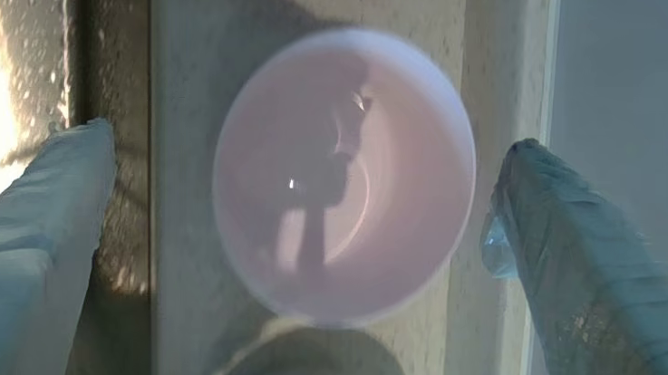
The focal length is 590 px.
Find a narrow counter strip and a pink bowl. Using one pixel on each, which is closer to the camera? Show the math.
Narrow counter strip: at (189, 81), depth: about 26.5 cm
Pink bowl: at (344, 176), depth: about 29.6 cm
Comparison: 26.5 < 29.6
Closer: narrow counter strip
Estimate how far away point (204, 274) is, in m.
0.277
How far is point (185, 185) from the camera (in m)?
0.270
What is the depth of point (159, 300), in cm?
27.3
